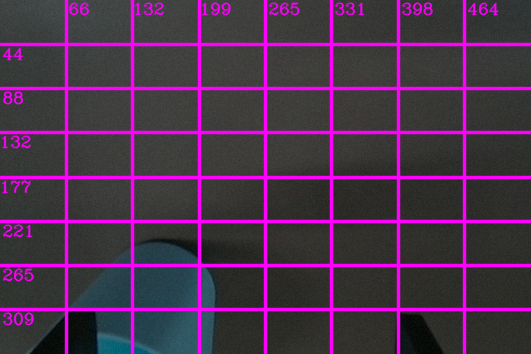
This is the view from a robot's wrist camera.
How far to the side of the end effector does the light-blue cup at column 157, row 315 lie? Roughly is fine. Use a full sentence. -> The arm's lateral step to align the jaws with the light-blue cup at column 157, row 315 is 38 millimeters left.
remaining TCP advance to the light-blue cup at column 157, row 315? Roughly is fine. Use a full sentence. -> The forward offset of the light-blue cup at column 157, row 315 from the gripper's fingertips along the approach axis is 38 millimeters.
